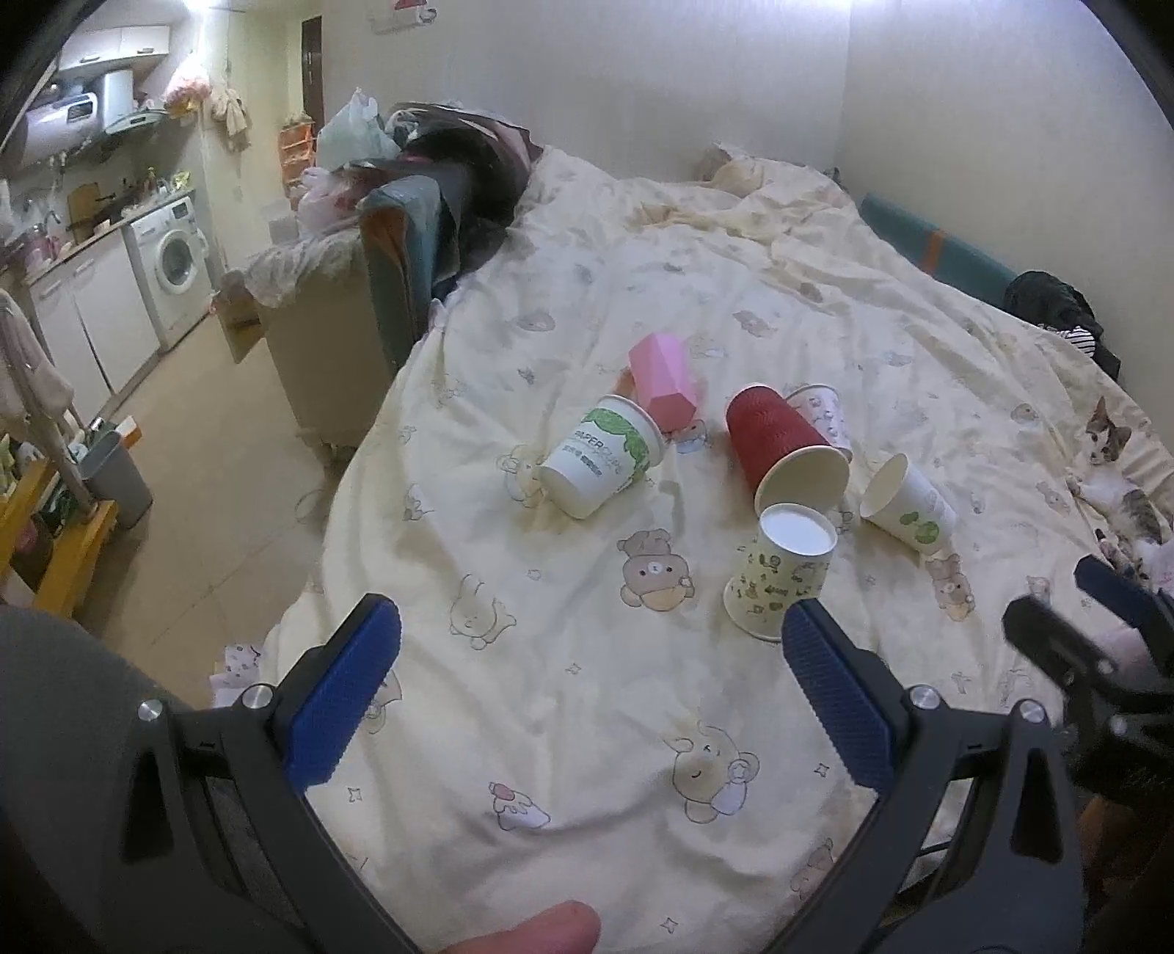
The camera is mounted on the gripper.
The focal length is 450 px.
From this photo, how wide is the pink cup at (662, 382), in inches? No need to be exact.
2 in
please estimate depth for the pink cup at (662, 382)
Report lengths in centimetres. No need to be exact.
42 cm
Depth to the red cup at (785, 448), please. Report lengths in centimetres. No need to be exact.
32 cm
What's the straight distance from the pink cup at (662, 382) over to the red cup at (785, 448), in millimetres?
142 mm
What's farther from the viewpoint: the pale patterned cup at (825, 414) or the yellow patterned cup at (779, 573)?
the pale patterned cup
